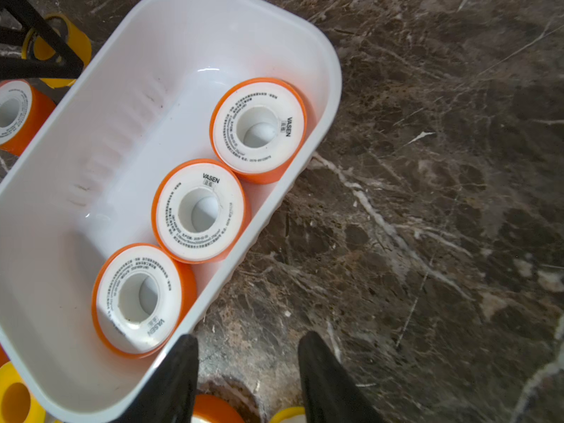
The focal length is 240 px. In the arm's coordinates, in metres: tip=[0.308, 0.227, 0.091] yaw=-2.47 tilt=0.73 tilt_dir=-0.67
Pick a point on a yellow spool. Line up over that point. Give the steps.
Yellow spool: at (78, 41)
Where the gripper would land: (271, 314)
Error right in the image ~ -0.161 m
Error up in the image ~ 0.207 m
Image right, in the arm's axes = (cos(yaw), sin(yaw)) = (cos(-2.47), sin(-2.47)) = (-0.783, -0.622)
Image up, in the arm's axes = (-sin(yaw), cos(yaw)) = (0.622, -0.783)
Move = error right * image right + error up * image up = -0.161 * (-0.783, -0.622) + 0.207 * (0.622, -0.783) = (0.255, -0.062) m
Goal = tip + move = (0.308, 0.227) + (0.255, -0.062) = (0.563, 0.165) m
Distance to move = sqrt(0.255**2 + (-0.062)**2) = 0.262 m
Lined up before moving (within 0.02 m)? 0.262 >= 0.02, so no
